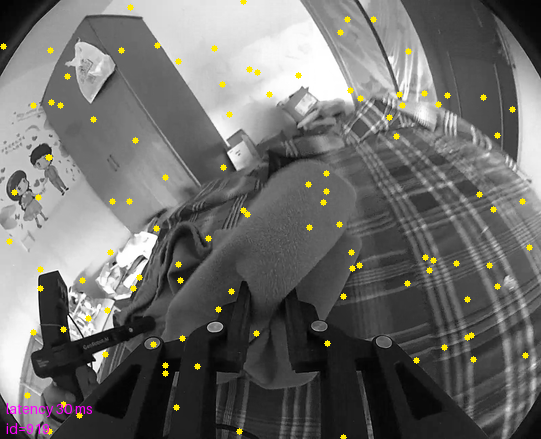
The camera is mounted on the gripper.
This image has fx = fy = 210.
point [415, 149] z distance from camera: 0.277 m
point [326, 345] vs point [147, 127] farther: point [147, 127]
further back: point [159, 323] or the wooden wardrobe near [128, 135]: the wooden wardrobe near [128, 135]
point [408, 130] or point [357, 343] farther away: point [408, 130]
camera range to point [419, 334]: 0.120 m
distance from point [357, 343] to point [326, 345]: 0.016 m
